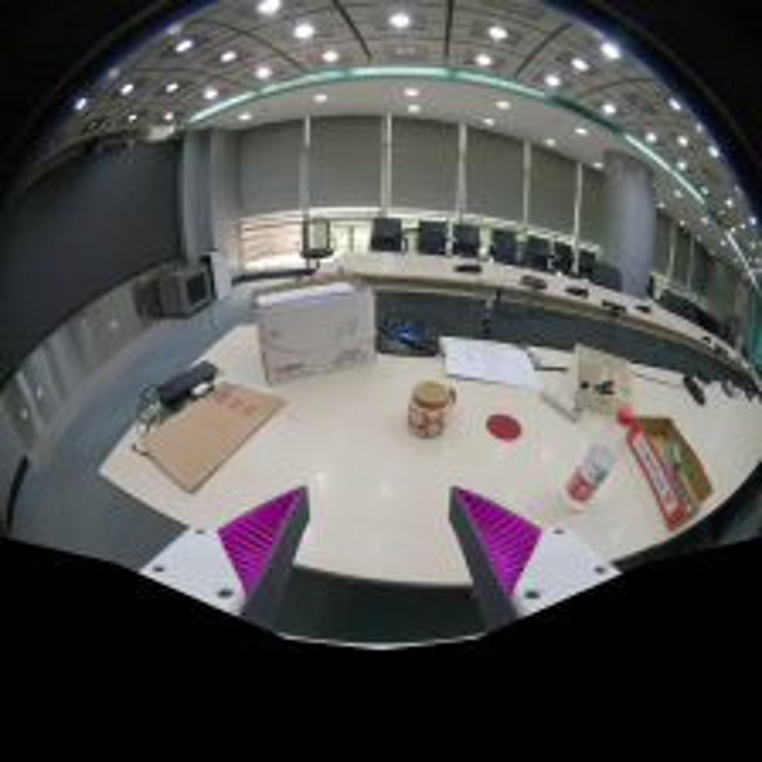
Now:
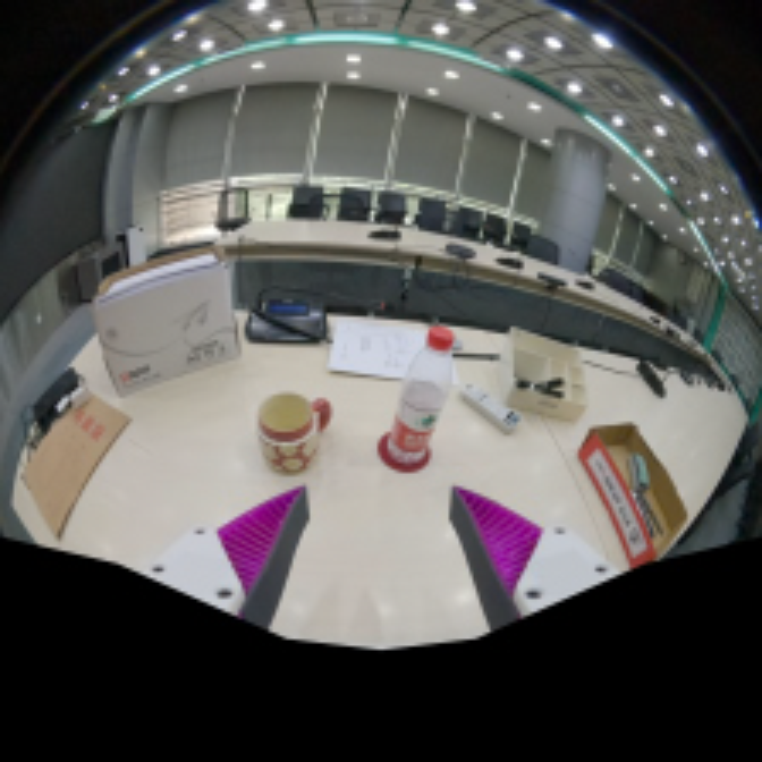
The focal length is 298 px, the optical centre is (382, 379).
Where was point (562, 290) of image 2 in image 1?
[623, 315]
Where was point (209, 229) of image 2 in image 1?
[292, 257]
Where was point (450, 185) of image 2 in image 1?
[518, 215]
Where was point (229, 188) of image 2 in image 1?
[309, 219]
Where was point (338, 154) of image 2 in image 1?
[410, 187]
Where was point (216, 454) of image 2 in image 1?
[370, 425]
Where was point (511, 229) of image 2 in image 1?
[578, 257]
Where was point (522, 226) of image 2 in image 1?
[587, 253]
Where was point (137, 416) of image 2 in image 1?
[291, 400]
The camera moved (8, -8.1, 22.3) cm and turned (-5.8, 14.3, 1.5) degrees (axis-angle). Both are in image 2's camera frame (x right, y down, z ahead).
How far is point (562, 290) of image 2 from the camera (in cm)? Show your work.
In image 1: (623, 315)
Lens distortion: too large to triangulate
Depth by eye ≈ 181.5 cm
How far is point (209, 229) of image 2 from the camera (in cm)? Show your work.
In image 1: (292, 257)
Lens distortion: too large to triangulate
Depth by eye ≈ 374.8 cm
